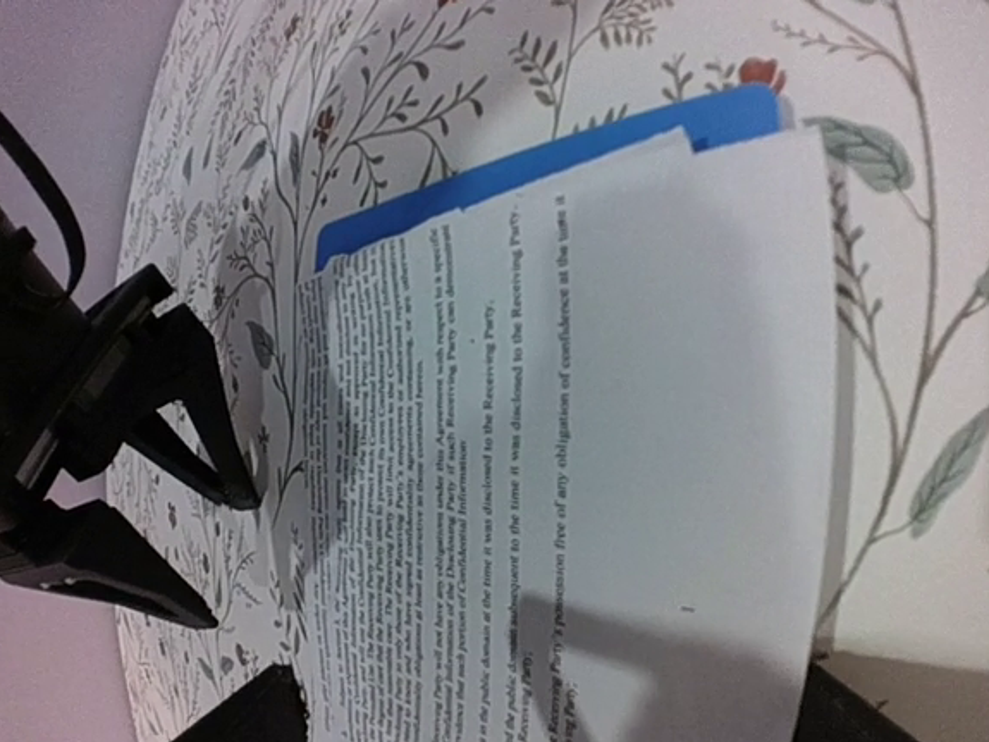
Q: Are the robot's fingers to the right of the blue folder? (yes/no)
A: No
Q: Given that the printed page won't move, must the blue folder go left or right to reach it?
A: Left
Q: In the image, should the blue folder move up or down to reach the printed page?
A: Down
